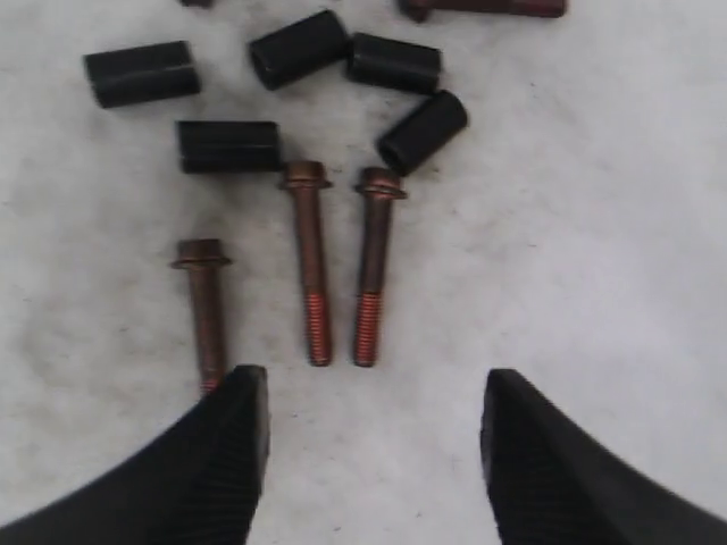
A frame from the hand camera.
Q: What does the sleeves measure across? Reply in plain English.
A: Around 1.7 centimetres, I'd say.
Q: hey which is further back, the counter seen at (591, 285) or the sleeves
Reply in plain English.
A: The counter is more distant.
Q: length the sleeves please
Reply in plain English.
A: Approximately 3.3 centimetres.
